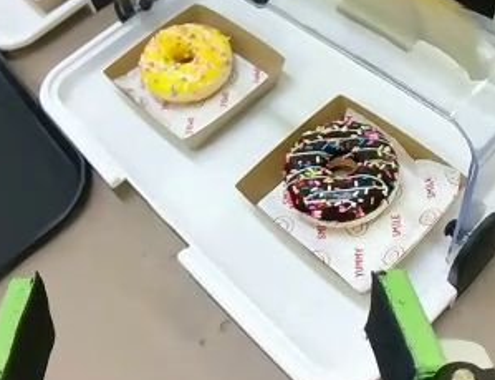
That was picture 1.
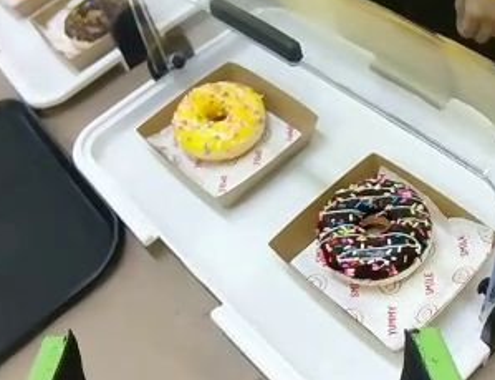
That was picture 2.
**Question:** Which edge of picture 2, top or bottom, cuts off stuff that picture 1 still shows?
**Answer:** bottom

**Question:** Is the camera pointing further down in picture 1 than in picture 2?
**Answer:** yes

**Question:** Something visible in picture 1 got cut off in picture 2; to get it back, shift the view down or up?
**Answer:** down

